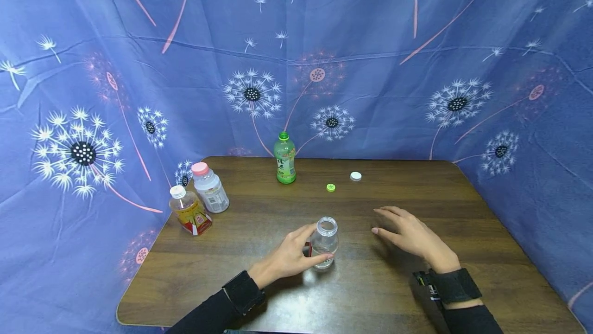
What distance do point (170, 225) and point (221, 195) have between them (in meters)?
0.176

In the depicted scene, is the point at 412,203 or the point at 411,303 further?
the point at 412,203

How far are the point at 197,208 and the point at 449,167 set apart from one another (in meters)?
0.877

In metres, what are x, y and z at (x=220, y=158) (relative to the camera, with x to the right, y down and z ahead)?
(-0.299, -0.043, 0.859)

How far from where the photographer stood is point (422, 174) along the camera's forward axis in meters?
0.777

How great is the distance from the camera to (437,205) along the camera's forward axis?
673 millimetres

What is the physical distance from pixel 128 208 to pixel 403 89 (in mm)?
781

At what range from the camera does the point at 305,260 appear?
43.0 centimetres

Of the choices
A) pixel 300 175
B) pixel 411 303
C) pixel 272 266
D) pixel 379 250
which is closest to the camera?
pixel 272 266

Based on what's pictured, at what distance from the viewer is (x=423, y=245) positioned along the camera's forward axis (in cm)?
42.4

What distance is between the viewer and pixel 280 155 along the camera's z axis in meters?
0.648

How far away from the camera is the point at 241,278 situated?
0.404 metres

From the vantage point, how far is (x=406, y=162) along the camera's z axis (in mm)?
825

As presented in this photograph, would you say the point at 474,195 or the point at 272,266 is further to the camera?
the point at 474,195

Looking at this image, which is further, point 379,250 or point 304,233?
point 379,250

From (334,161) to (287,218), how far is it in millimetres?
334

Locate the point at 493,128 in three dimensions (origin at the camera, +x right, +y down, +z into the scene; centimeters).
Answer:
(60.9, -13.6, 65.9)

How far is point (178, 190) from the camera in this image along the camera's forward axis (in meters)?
0.494

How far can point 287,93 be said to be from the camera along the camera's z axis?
622 millimetres

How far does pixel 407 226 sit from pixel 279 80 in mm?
523

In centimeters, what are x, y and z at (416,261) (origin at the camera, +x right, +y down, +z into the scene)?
(30.9, 26.3, 54.6)

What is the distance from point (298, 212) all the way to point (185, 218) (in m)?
0.304

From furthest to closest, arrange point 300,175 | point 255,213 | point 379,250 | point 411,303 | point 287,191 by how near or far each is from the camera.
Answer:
1. point 300,175
2. point 287,191
3. point 255,213
4. point 379,250
5. point 411,303
